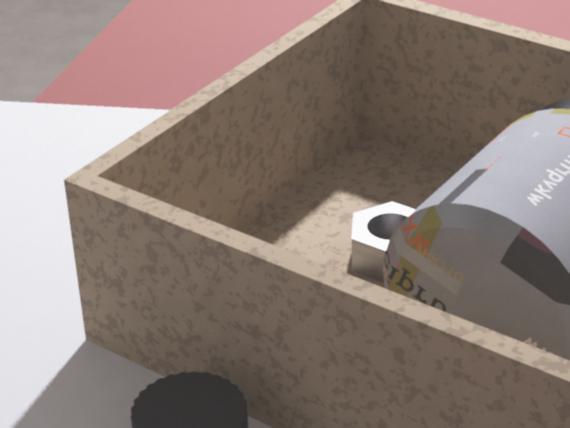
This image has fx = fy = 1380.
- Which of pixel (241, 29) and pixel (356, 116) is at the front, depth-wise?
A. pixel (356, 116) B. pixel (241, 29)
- A
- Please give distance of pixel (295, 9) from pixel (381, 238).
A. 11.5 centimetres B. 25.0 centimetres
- B
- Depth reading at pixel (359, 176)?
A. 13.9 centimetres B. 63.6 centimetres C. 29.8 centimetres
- B
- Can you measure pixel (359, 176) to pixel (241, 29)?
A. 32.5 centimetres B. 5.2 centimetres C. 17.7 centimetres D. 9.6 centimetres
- C
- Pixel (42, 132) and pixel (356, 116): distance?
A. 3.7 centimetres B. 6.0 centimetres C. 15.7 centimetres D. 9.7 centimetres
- C
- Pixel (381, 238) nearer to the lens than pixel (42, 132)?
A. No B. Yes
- B
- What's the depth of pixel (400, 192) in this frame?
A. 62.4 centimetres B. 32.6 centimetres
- A
